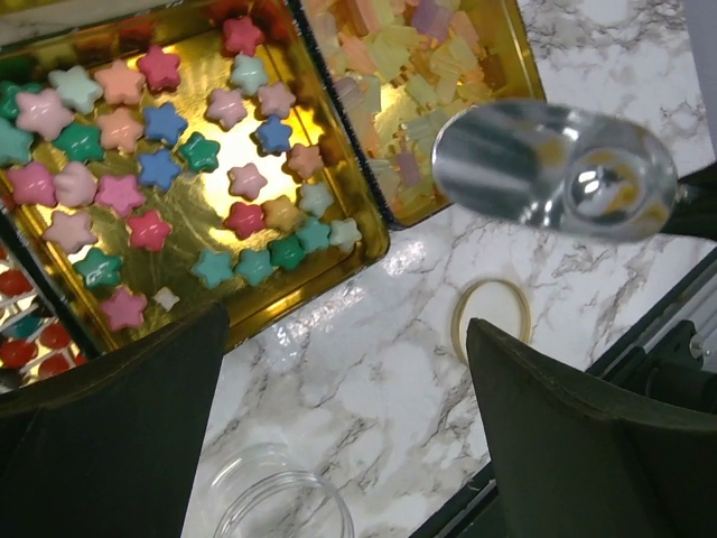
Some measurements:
Would you say the metal scoop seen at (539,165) is left or right of the gripper? Reply in plain English.
Right.

By how much should the gripper move forward to bring its tips level with the metal scoop, in cm? Round it. Reply in plain English.
Something like 8 cm.

